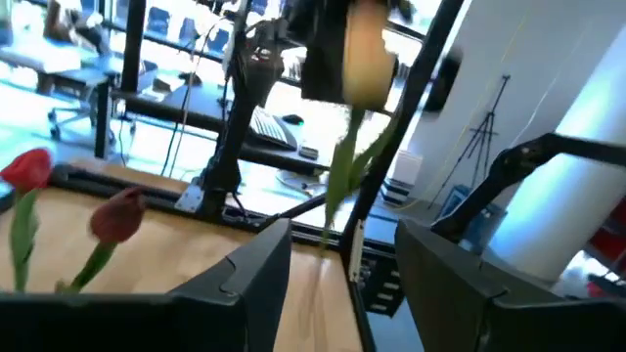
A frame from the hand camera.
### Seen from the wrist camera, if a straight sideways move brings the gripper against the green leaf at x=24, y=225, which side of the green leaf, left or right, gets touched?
Right.

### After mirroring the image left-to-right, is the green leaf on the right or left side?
Right.

